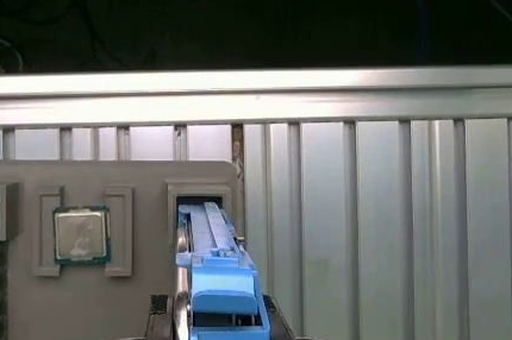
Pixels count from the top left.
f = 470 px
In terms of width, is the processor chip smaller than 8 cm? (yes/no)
Yes
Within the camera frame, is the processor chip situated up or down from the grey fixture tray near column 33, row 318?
Up
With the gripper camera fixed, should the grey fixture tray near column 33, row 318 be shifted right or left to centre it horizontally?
Right
